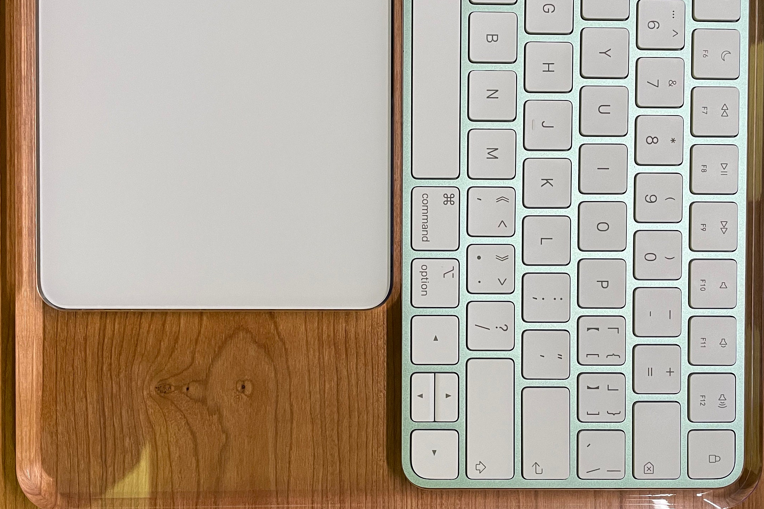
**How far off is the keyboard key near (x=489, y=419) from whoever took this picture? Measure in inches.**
Its depth is about 8.2 in.

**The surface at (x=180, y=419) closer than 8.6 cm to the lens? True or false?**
False.

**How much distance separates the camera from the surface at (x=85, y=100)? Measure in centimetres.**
I'd estimate 20.5 cm.

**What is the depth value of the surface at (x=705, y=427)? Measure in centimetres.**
20.9 cm, roughly.

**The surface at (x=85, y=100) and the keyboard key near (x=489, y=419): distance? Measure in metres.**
Approximately 0.171 m.

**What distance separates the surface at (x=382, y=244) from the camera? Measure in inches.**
8.2 in from the camera.

